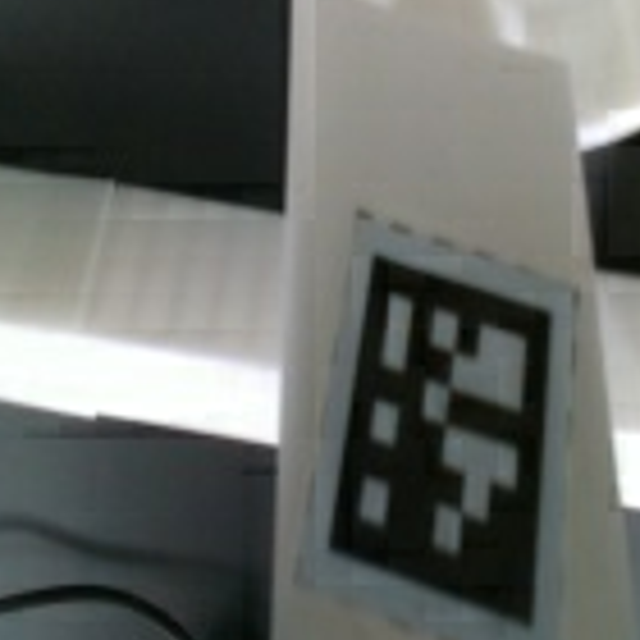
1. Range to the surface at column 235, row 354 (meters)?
The depth is 0.187m.
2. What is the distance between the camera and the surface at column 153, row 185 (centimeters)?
I'd say 20.7cm.
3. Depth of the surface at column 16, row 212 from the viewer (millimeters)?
It's 205mm away.
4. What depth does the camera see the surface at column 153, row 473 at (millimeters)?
Around 278mm.
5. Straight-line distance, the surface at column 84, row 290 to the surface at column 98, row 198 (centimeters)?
The distance is about 1.9cm.
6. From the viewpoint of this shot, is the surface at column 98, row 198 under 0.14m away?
no
